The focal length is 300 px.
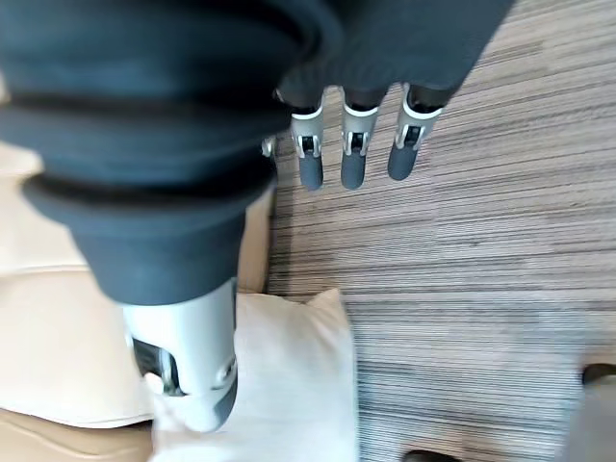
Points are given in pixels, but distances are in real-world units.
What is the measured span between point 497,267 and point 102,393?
2.173ft

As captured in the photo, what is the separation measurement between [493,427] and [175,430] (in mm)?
501

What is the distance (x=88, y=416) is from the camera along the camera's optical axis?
0.38m

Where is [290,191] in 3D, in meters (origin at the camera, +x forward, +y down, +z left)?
(0.814, -0.150, 0.010)

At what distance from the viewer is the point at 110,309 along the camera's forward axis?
16.03 inches

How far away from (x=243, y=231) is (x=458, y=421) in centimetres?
62.0

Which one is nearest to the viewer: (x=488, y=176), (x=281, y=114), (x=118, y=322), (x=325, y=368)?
(x=281, y=114)

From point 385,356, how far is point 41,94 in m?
0.65

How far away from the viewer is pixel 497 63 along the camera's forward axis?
2.176 feet

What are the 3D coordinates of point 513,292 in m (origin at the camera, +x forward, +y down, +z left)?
(0.545, 0.082, -0.395)

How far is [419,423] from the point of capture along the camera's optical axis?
548 mm

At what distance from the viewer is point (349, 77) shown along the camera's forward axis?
7.4cm

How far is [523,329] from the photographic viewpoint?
1.721 ft

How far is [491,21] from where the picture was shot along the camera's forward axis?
0.06 meters

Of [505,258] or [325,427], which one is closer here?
[325,427]

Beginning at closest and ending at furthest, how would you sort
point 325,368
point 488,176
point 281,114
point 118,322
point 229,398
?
point 281,114, point 229,398, point 118,322, point 325,368, point 488,176

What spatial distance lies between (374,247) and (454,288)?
174mm

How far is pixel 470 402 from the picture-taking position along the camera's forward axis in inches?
20.71

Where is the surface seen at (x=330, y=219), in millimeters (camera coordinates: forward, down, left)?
(738, -65, -90)

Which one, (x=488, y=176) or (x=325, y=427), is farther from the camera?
(x=488, y=176)

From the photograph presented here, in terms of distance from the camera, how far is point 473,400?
52.5 cm

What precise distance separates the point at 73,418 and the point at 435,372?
1.868 feet
